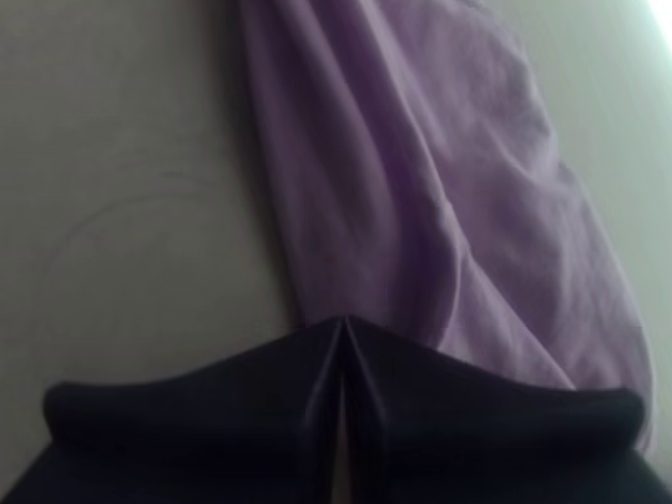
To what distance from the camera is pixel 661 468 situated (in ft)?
0.736

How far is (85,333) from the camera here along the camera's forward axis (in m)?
0.112

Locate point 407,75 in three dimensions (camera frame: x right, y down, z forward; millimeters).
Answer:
(25, -61, 138)

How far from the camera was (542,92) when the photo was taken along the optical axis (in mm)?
199

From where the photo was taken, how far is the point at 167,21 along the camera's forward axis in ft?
0.424

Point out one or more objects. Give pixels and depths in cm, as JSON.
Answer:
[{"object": "purple cloth t-shirt", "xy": [509, 165], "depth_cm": 14.5}]

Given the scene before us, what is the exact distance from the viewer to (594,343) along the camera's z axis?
14.8 cm

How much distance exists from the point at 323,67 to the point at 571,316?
126 mm

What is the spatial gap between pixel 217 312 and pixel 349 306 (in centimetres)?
4.1

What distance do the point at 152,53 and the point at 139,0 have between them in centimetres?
2.5

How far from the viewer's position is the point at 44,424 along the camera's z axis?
0.103 meters

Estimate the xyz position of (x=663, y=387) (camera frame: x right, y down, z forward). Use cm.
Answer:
(22.9, 10.2, 22.6)

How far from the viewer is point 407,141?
123 mm

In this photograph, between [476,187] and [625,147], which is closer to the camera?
[476,187]

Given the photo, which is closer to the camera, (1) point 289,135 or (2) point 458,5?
(1) point 289,135

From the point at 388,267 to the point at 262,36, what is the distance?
0.275 feet

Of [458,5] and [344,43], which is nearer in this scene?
[344,43]

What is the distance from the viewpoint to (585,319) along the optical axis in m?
0.147
